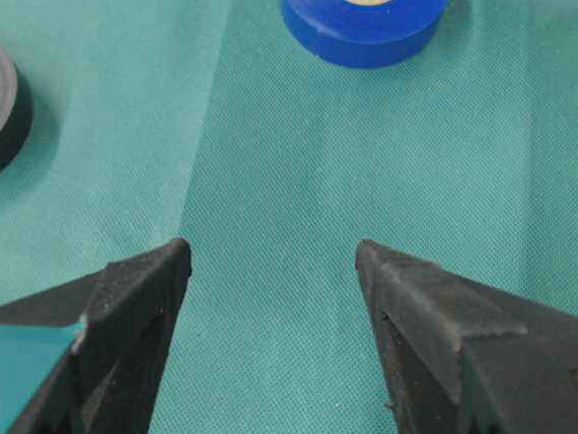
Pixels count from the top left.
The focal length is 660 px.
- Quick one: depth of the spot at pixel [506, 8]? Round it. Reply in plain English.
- I'd say 0.30 m.
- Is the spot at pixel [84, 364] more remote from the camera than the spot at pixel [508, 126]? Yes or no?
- No
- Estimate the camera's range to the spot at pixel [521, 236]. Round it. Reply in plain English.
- 0.26 m from the camera.
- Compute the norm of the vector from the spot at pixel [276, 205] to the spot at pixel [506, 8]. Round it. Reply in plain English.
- My estimate is 0.14 m.
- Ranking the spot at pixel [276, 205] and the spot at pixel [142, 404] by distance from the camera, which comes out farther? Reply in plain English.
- The spot at pixel [276, 205] sits farther back.
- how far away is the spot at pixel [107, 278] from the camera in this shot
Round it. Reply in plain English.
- Depth: 0.12 m.
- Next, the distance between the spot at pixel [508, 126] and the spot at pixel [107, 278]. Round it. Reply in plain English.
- 0.21 m
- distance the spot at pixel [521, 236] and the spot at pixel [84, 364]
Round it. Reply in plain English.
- That's roughly 0.21 m.
